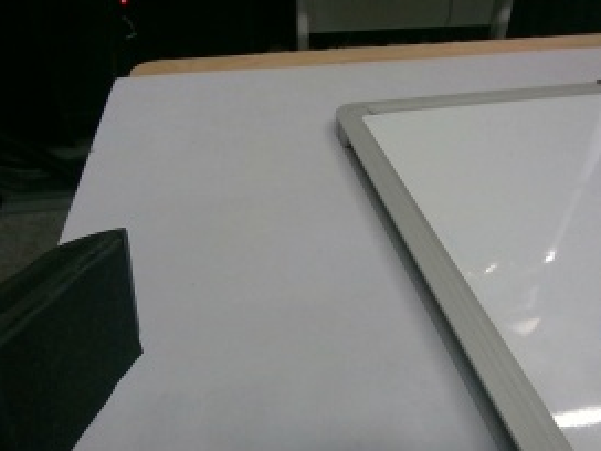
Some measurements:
(1) Please tell me the depth of point x=354, y=164 as seen from the camera.
Solution: The camera is 304 millimetres from point x=354, y=164.
(2) Please report the distance between the lens and point x=173, y=100.
Solution: It's roughly 387 millimetres from the lens.
(3) Find the distance between point x=226, y=149 and point x=354, y=164.
Solution: About 87 millimetres apart.
